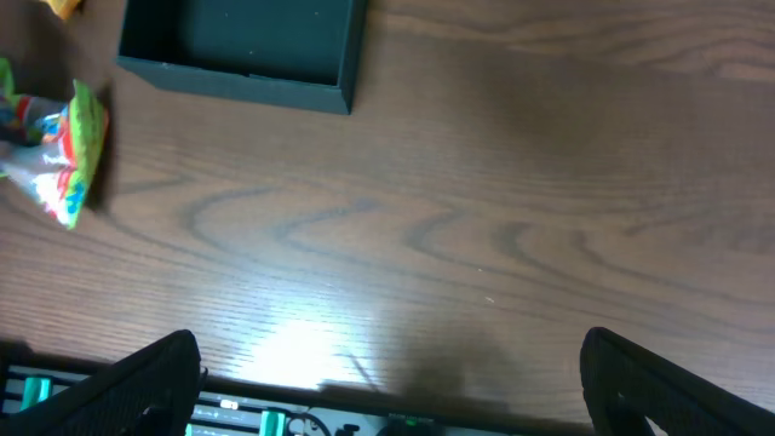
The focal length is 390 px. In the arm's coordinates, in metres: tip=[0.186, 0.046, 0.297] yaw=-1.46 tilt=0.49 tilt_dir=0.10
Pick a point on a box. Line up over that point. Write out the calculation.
Box: pixel (251, 50)
Spot straight below the gripper: (384, 268)
Offset right in the picture ≈ -0.142 m
Offset up in the picture ≈ 0.229 m
Picture right, in the arm's axes = (cos(yaw), sin(yaw)) = (cos(-1.46), sin(-1.46)) = (0.111, -0.994)
Picture up, in the arm's axes = (-sin(yaw), cos(yaw)) = (0.994, 0.111)
Move = offset right * picture right + offset up * picture up = -0.142 * (0.111, -0.994) + 0.229 * (0.994, 0.111) = (0.212, 0.167) m
Goal = tip + move = (0.186, 0.046) + (0.212, 0.167) = (0.398, 0.213) m
Length of the move = sqrt(0.212^2 + 0.167^2) = 0.270 m
Lined up already (within 0.02 m)? 0.270 >= 0.02, so no
